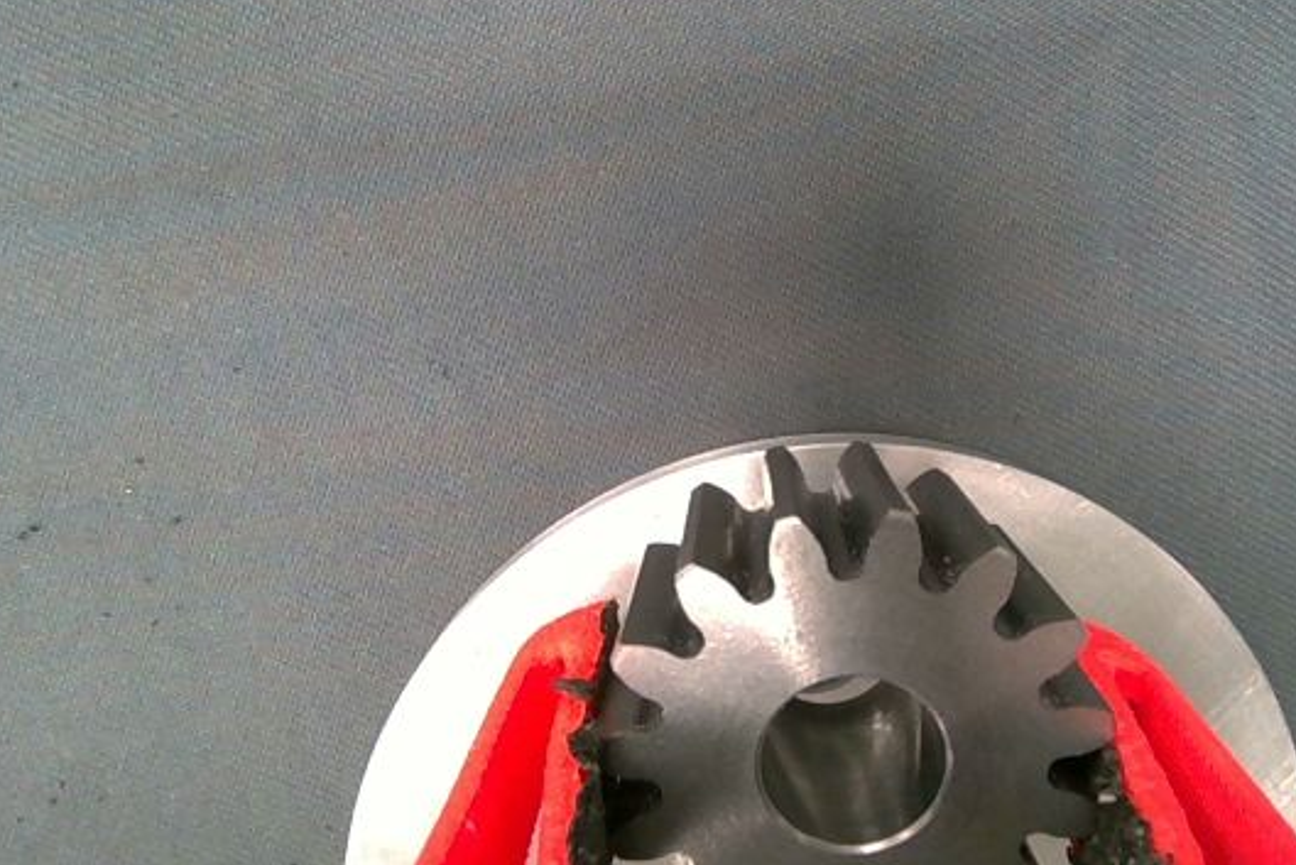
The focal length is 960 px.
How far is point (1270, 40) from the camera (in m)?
0.132
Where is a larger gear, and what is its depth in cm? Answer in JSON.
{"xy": [851, 702], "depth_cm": 8.7}
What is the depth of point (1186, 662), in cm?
14.2
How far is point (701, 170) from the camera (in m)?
0.130
